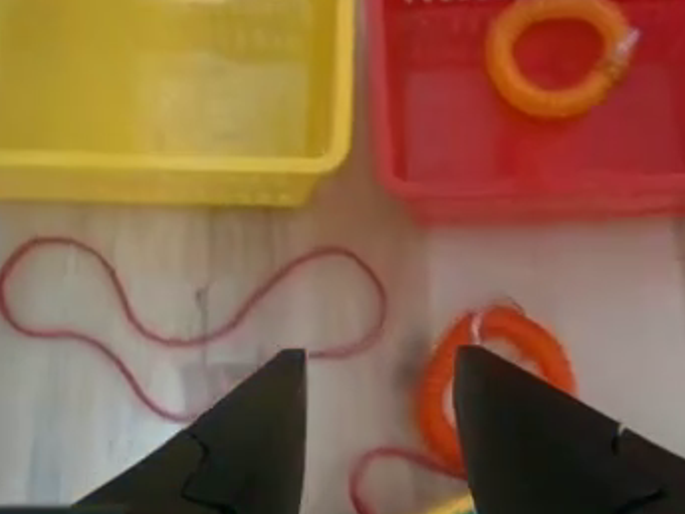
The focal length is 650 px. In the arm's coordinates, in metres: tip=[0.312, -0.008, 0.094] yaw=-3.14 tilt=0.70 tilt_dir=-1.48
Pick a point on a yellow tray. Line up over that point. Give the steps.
Yellow tray: pixel (92, 56)
Spot straight below the gripper: (384, 433)
Gap right in the picture ≈ -0.109 m
Gap up in the picture ≈ 0.141 m
Picture right, in the arm's axes = (cos(yaw), sin(yaw)) = (cos(-3.14), sin(-3.14)) = (-1.000, -0.002)
Picture up, in the arm's axes = (-sin(yaw), cos(yaw)) = (0.002, -1.000)
Move = gap right * picture right + gap up * picture up = -0.109 * (-1.000, -0.002) + 0.141 * (0.002, -1.000) = (0.109, -0.141) m
Target = tip + move = (0.312, -0.008) + (0.109, -0.141) = (0.421, -0.149) m
Length of the move = sqrt(0.109^2 + (-0.141)^2) = 0.178 m
Lined up before the move (within 0.02 m)? 0.178 >= 0.02, so no
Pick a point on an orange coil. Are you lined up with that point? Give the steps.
Orange coil: pixel (560, 6)
Spot straight below the gripper: (384, 433)
Gap right in the picture ≈ 0.070 m
Gap up in the picture ≈ 0.153 m
Picture right, in the arm's axes = (cos(yaw), sin(yaw)) = (cos(-3.14), sin(-3.14)) = (-1.000, -0.002)
Picture up, in the arm's axes = (-sin(yaw), cos(yaw)) = (0.002, -1.000)
Move = gap right * picture right + gap up * picture up = 0.070 * (-1.000, -0.002) + 0.153 * (0.002, -1.000) = (-0.070, -0.153) m
Target = tip + move = (0.312, -0.008) + (-0.070, -0.153) = (0.242, -0.161) m
Length of the move = sqrt((-0.070)^2 + (-0.153)^2) = 0.168 m
Lined up (within 0.02 m)? 0.168 >= 0.02, so no
